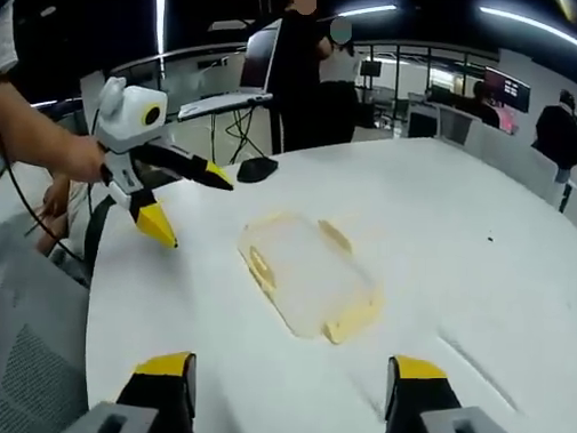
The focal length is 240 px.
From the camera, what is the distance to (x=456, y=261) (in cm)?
26.9

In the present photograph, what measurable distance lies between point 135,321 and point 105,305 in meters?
0.062

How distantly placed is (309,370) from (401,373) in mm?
119

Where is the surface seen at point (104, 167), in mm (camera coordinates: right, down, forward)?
(-200, -60, 203)

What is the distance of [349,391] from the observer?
0.151 metres

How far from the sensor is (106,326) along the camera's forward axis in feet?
0.645

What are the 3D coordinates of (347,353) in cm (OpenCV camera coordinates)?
(5.3, 11.9, 18.2)

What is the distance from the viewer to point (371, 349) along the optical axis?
183 mm

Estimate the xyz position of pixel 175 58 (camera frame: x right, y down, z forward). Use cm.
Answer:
(-233.4, -339.8, 386.0)

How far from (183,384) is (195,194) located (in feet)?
1.372

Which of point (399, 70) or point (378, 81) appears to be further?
point (378, 81)

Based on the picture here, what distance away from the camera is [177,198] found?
1.453ft

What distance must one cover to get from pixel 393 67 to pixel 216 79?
142.41 inches

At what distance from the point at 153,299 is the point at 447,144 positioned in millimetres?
1098

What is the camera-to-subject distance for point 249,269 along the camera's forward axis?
27.6 centimetres

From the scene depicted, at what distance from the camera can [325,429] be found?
12.5 cm

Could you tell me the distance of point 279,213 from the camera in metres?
0.377

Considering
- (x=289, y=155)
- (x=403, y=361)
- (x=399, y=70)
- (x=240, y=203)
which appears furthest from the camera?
(x=399, y=70)

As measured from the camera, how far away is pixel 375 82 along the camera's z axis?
4.190m

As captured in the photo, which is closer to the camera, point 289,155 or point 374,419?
point 374,419

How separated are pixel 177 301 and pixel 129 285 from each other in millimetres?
84

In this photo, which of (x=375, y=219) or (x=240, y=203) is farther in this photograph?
(x=240, y=203)

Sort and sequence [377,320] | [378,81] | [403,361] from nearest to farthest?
1. [403,361]
2. [377,320]
3. [378,81]
